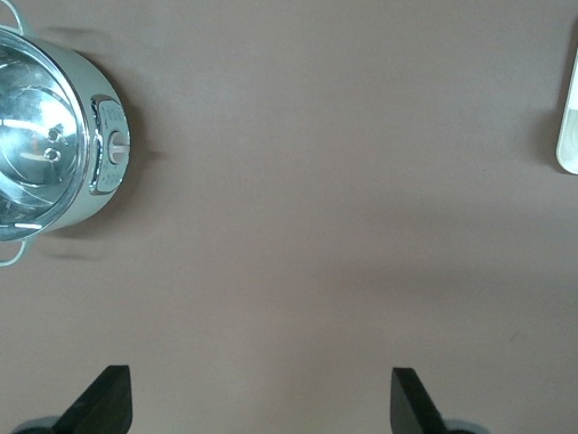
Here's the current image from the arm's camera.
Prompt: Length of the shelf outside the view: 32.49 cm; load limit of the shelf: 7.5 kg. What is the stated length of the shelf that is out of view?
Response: The stated length of the shelf is 32.49 cm.

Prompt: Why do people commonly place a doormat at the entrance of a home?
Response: A doormat allows people to wipe dirt and moisture from their shoes before they enter.

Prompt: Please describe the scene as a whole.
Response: The photo shows a mostly empty, plain beige-grey surface. A rounded appliance with a control knob is partly visible on one side, and a white object is cut off by the opposite edge. Two dark gripper fingers extend into view from the bottom.

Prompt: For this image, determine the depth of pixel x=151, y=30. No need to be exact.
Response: 600 mm

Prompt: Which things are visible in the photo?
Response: The photo shows a pale cooking appliance with a transparent lid, part of a white object, two dark gripper fingers and a plain beige-grey surface.

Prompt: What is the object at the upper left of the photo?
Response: A pot-like appliance with a clear lid

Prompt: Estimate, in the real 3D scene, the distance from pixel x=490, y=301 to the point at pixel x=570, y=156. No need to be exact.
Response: 230 mm

